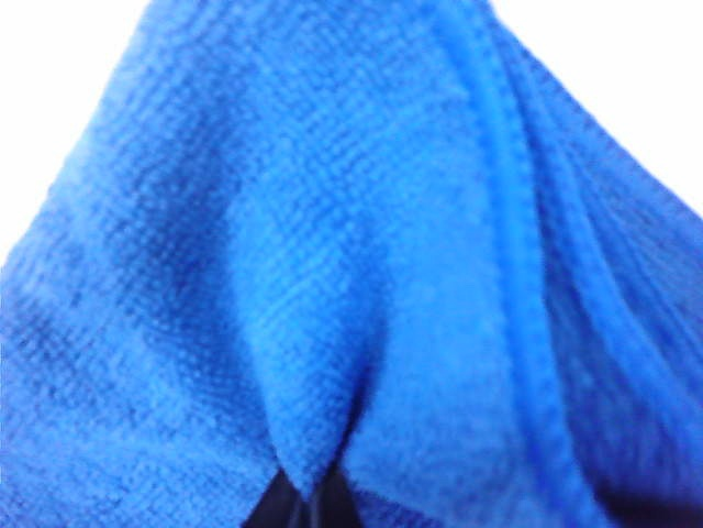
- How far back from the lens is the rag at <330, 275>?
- 8.7 cm
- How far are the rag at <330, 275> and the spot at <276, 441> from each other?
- 3.3 cm
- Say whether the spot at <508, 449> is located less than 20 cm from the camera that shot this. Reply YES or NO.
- YES
